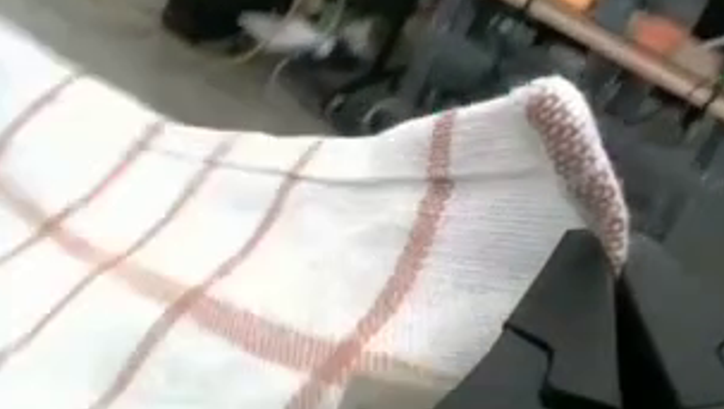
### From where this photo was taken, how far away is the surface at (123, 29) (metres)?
Approximately 3.597 m

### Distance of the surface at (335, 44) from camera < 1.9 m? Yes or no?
No

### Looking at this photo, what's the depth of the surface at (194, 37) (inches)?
Approximately 149.0 in

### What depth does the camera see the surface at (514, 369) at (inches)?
Approximately 2.6 in

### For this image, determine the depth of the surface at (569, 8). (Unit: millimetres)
Approximately 3040 mm

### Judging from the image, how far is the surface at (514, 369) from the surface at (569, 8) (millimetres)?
Approximately 3196 mm

